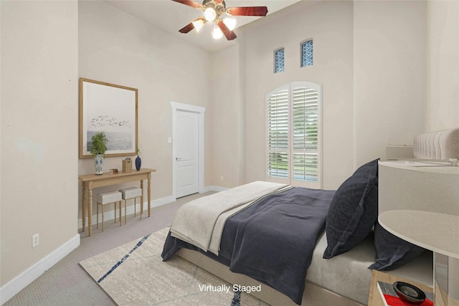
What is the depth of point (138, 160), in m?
3.562
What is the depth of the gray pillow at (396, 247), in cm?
115.8
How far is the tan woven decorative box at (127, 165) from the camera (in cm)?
340.6
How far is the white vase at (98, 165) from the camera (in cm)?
307.2
